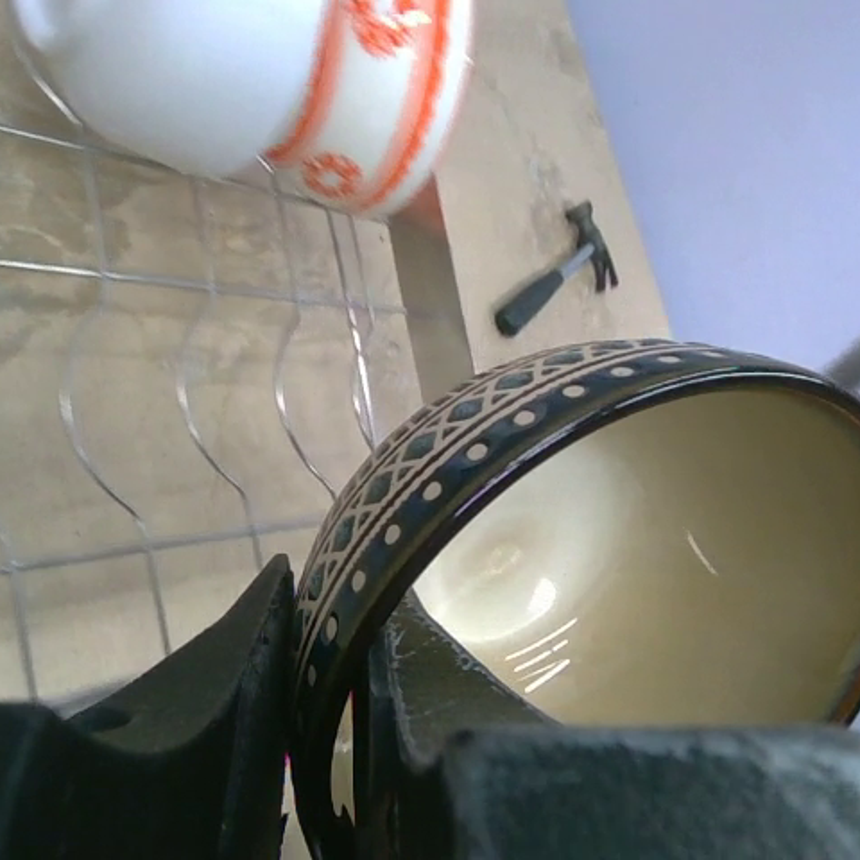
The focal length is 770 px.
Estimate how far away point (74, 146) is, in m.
0.28
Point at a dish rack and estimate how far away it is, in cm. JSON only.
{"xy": [11, 377], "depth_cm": 24.9}
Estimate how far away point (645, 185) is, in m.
0.67
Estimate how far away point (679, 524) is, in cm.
15.3
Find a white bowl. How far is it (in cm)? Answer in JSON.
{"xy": [180, 72], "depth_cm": 19.5}
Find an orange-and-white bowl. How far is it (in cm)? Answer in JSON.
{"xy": [353, 156], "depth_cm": 25.2}
